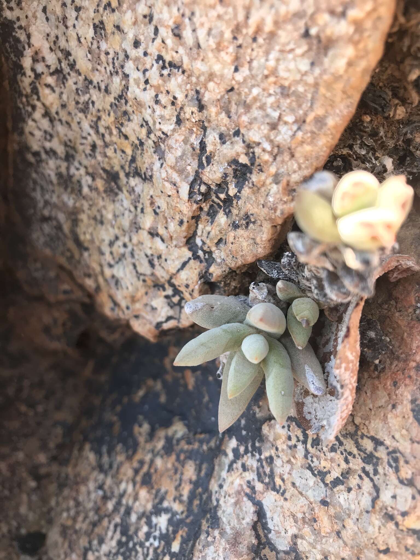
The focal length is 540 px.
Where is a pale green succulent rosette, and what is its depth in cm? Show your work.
Pixel: (256, 350)
Endpoints: (185, 309), (324, 381)
Span in pixels = sqrt((324 - 185)^2 + (381 - 309)^2) = 157 px
True span ≈ 4.1 cm
Distance from the camera = focal length * true span / span in pixels = 540 * 4.1 / 157 = 14.1 cm
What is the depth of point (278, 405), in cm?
13.5
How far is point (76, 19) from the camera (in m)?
0.162
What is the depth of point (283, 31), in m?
0.120
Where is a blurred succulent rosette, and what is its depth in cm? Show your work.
Pixel: (345, 232)
Endpoints: (310, 293), (376, 178)
Span in pixels = sqrt((376 - 310)^2 + (293 - 178)^2) = 133 px
True span ≈ 3.0 cm
Distance from the camera = focal length * true span / span in pixels = 540 * 3.0 / 133 = 12.2 cm
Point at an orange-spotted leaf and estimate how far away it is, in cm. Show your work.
Pixel: (369, 228)
Endpoints: (339, 232), (397, 225)
Span in pixels = sqrt((397 - 339)^2 + (232 - 225)^2) = 58 px
True span ≈ 1.2 cm
Distance from the camera = focal length * true span / span in pixels = 540 * 1.2 / 58 = 11.2 cm
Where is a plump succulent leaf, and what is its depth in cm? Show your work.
Pixel: (279, 381)
Endpoints: (275, 340), (282, 423)
Span in pixels = sqrt((282 - 275)^2 + (423 - 340)^2) = 83 px
True span ≈ 2.1 cm
Distance from the camera = focal length * true span / span in pixels = 540 * 2.1 / 83 = 13.7 cm
